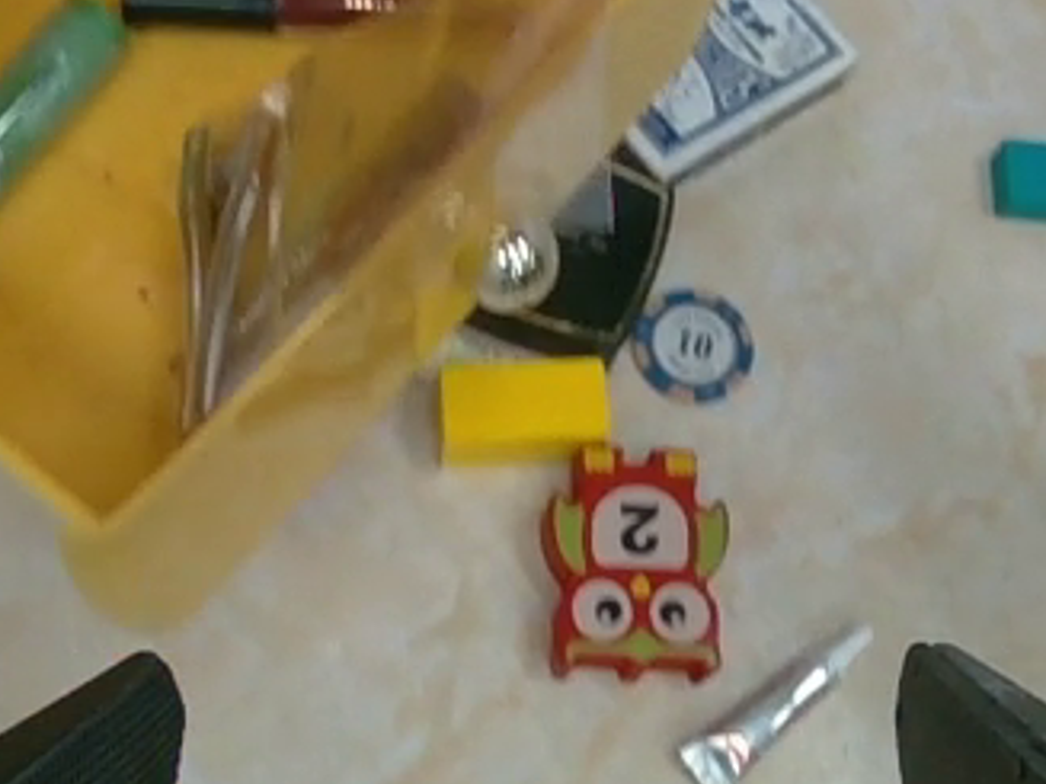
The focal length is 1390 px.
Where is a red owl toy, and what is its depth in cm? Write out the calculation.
Location: (631, 532)
Edges: (627, 679), (637, 462)
Size in pixels = √((637 − 627)² + (679 − 462)²) = 217 px
Physical size ≈ 6.6 cm
Depth = focal length × physical size / size in pixels = 1390 × 6.6 / 217 = 42.3 cm
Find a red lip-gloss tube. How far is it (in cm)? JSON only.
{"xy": [161, 1], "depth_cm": 34.8}
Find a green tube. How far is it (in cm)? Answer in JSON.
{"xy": [78, 49], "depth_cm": 33.9}
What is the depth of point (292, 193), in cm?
30.9
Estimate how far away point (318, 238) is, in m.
0.294
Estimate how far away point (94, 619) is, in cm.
40.6
